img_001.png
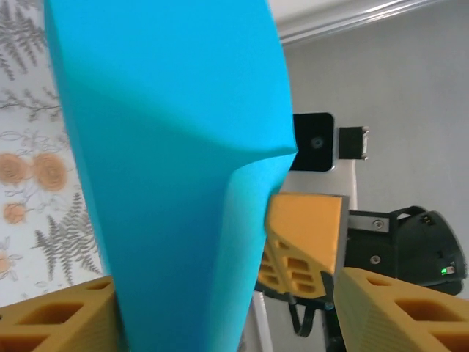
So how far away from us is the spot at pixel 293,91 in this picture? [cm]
Around 77.4cm.
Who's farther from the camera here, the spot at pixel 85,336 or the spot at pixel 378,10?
The spot at pixel 378,10.
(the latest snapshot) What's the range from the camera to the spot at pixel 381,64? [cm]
Around 70.7cm.
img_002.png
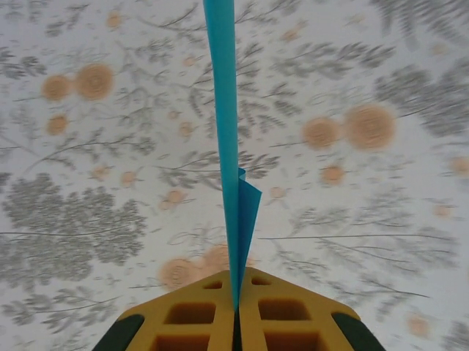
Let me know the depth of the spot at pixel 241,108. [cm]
Around 26.4cm.
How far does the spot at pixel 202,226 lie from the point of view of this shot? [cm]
Around 25.1cm.
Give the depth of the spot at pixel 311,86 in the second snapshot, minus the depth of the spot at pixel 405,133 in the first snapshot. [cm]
-42.1cm.
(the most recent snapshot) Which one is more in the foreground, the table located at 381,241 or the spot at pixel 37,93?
The table located at 381,241.
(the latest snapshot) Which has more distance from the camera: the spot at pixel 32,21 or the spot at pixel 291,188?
The spot at pixel 32,21.
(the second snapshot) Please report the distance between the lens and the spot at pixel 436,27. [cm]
Around 25.5cm.
